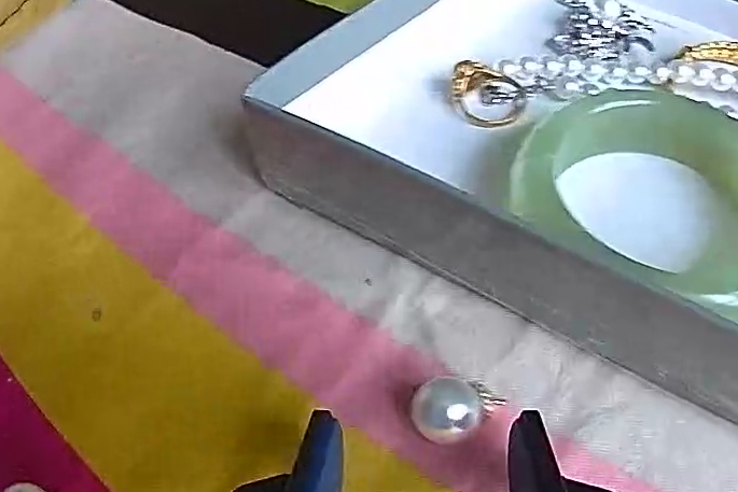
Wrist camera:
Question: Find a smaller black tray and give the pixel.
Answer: No smaller black tray visible.

Question: Point to the brightly striped blanket.
Answer: (226, 314)

Question: Where in the image do you see the pearl earring, and how far from the camera (in centimeters)?
Answer: (447, 411), 12.6 centimetres

Question: Find a shallow grey tray. Give the pixel, then the depth in centimeters.
Answer: (528, 261), 13.3 centimetres

